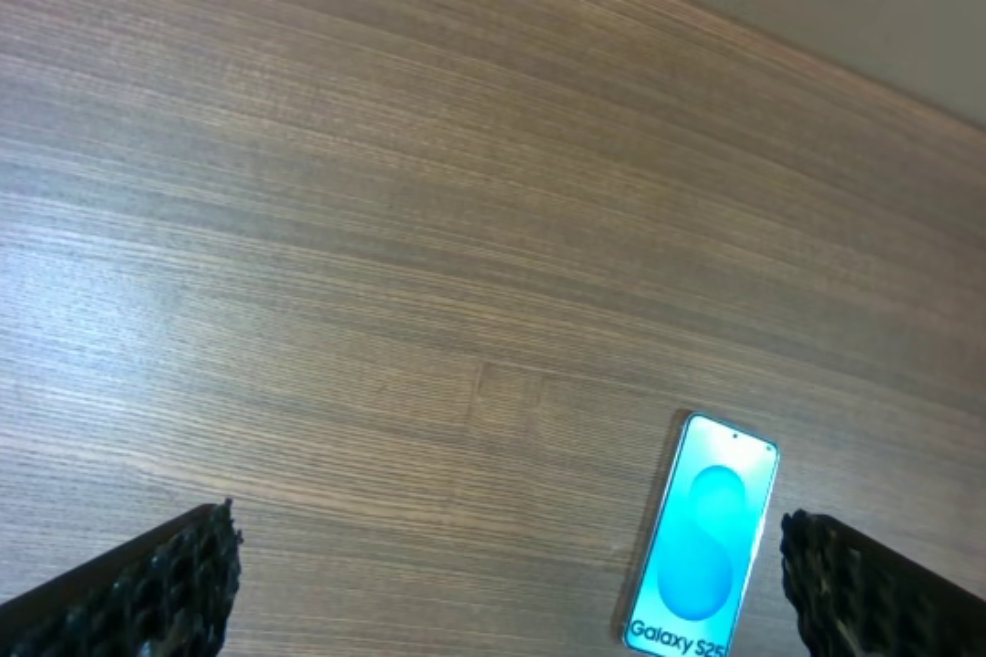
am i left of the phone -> yes
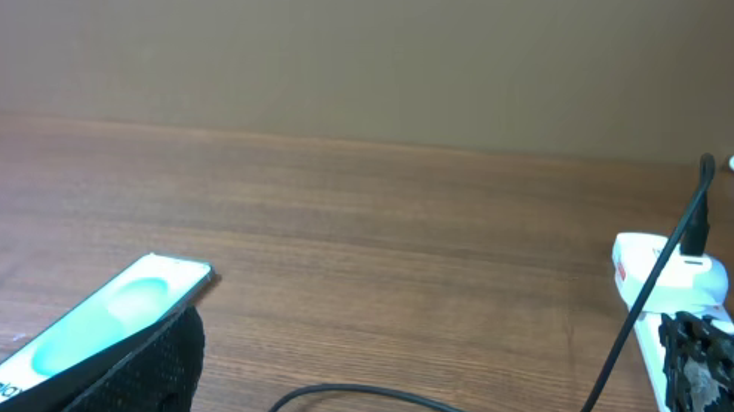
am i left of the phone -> no
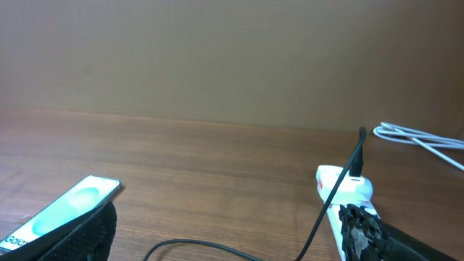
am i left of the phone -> no
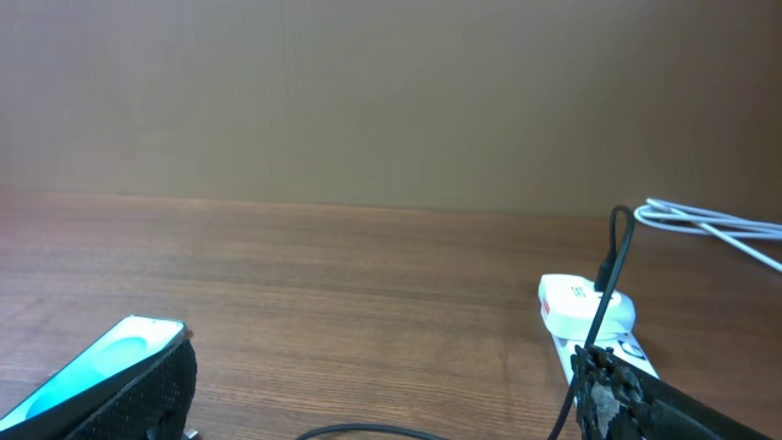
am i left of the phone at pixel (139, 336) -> no
